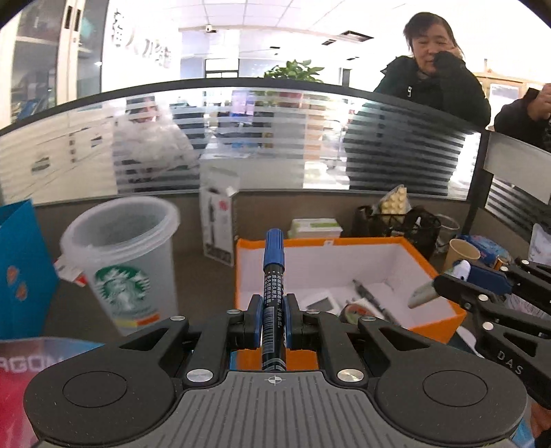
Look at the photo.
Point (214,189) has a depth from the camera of 439 millimetres.
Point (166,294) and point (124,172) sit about 289 millimetres from each other.
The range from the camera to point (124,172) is 441 millimetres.
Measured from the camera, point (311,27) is 3284 millimetres away.
